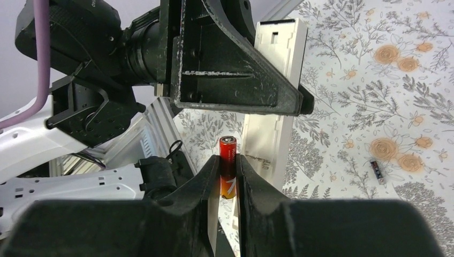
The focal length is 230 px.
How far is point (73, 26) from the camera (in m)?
0.18
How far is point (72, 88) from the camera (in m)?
0.24
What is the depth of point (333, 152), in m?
0.42
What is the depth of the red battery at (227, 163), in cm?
15.2
